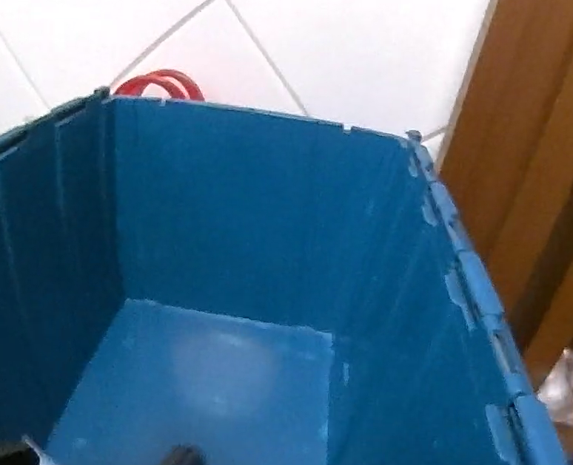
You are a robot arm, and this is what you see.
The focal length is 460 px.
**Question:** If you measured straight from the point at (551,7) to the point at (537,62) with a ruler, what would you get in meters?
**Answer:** 0.09

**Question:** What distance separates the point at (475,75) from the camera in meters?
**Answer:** 0.62

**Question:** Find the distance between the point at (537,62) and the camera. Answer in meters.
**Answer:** 0.57

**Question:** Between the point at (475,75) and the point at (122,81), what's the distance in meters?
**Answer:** 0.61

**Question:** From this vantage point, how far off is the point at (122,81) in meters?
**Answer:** 0.79

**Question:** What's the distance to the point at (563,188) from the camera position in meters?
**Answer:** 0.62

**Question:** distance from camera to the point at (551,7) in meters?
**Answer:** 0.53

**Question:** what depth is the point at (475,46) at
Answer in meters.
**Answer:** 0.67

